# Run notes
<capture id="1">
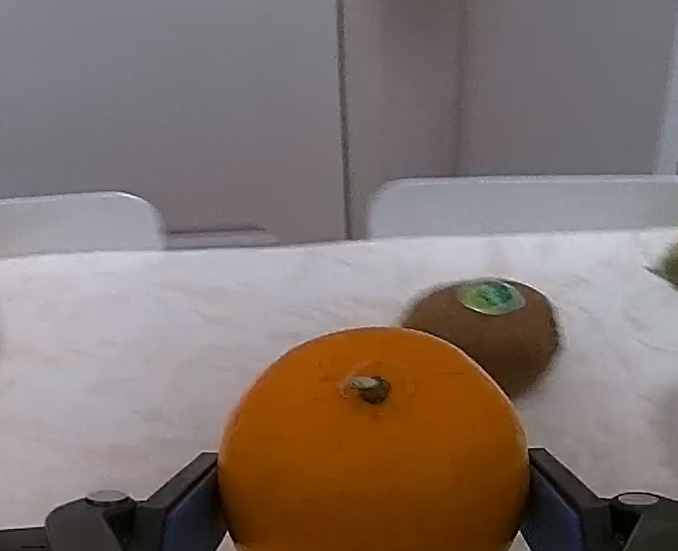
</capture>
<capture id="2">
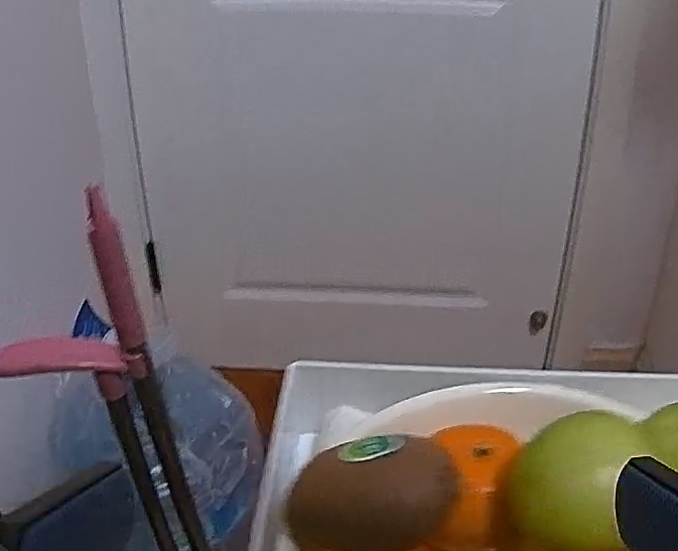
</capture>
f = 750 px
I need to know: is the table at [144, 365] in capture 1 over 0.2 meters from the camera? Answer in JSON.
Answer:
{"value": true}
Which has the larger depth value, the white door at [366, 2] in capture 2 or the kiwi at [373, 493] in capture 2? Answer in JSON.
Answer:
{"value": "white door"}
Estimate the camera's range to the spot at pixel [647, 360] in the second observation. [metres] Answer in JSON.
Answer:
{"value_m": 1.382}
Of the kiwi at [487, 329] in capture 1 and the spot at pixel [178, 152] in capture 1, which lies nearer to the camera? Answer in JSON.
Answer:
{"value": "kiwi at [487, 329] in capture 1"}
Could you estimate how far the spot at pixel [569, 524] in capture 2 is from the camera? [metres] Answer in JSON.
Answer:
{"value_m": 0.233}
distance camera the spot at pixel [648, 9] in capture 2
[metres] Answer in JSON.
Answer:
{"value_m": 1.043}
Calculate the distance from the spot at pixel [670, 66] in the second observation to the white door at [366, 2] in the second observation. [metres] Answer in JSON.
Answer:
{"value_m": 0.493}
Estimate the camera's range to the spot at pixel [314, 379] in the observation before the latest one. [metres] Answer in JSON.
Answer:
{"value_m": 0.128}
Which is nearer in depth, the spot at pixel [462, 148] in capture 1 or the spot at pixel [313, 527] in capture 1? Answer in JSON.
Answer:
{"value": "spot at pixel [313, 527] in capture 1"}
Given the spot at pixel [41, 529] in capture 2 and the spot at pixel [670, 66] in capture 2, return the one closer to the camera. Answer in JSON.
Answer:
{"value": "spot at pixel [41, 529] in capture 2"}
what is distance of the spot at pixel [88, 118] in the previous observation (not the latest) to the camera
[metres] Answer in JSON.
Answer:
{"value_m": 1.248}
